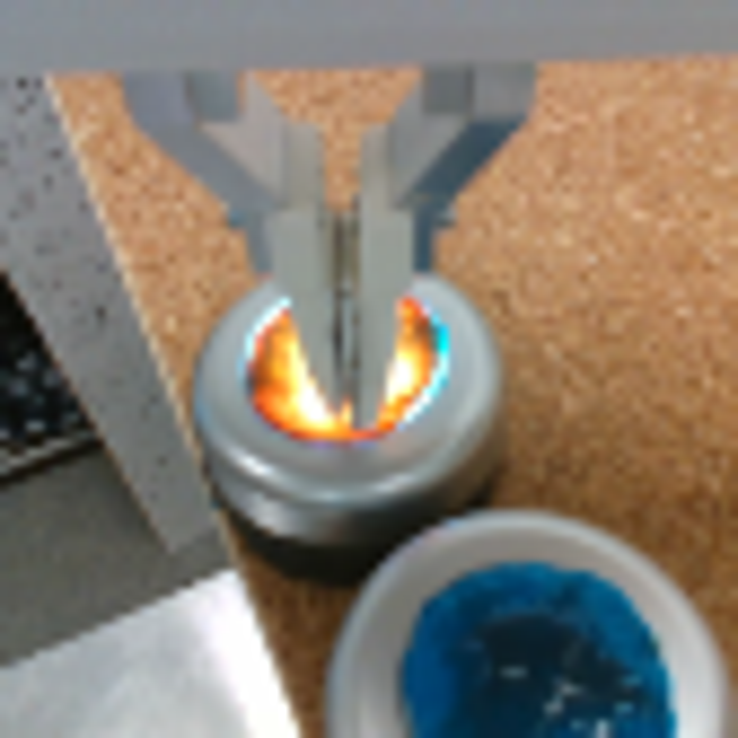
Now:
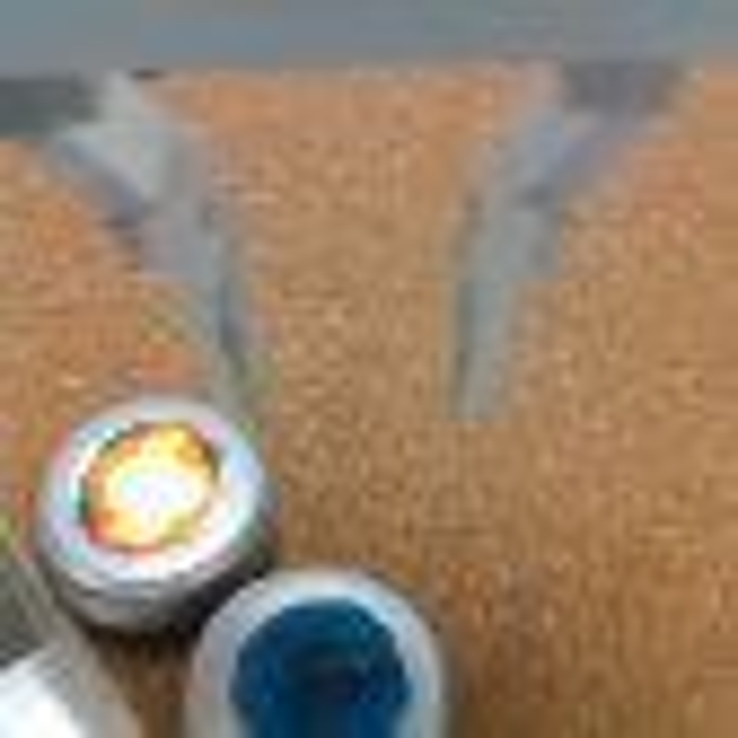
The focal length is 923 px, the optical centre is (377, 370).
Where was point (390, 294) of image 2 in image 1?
[710, 184]
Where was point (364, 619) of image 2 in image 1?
[617, 604]
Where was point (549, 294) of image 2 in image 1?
out of view
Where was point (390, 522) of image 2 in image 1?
[669, 484]
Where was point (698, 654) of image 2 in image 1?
out of view
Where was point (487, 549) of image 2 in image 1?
out of view
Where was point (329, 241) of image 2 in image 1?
[634, 111]
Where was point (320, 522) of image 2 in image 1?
[565, 462]
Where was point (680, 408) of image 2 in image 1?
out of view
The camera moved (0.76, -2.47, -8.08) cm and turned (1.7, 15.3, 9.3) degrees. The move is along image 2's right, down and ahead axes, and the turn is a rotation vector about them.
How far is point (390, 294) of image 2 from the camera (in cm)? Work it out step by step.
Match in image 1: (710, 184)
Lens distortion: small
With the camera's turn undone = (710, 184) rotated by (-1.7, -15.3, -9.3) degrees = (421, 192)
Shift in y = 192 − 294 = -102 px
Pixels from centre = 192 − 370 = -178 px
Depth = (focal length × move down − pixels from centre × move ahead) ÷ shift = (923 × (-2.47) − (-178) × (-8.08)) ÷ (-102) = (-2279.81 − 1438.24) ÷ (-102) = -3718.05 ÷ (-102) = 36.5 cm
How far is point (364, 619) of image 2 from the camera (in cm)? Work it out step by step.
Match in image 1: (617, 604)
Lens distortion: small
With the camera's turn undone = (617, 604) rotated by (-1.7, -15.3, -9.3) degrees = (403, 603)
Shift in x = 403 − 364 = 39 px
Pixels from centre = 403 − 377 = 26 px
Depth = (focal length × move right − pixels from centre × move ahead) ÷ shift = (923 × 0.76 − 26 × (-8.08)) ÷ 39 = (701.48 − (-210.08)) ÷ 39 = 911.56 ÷ 39 = 23.4 cm
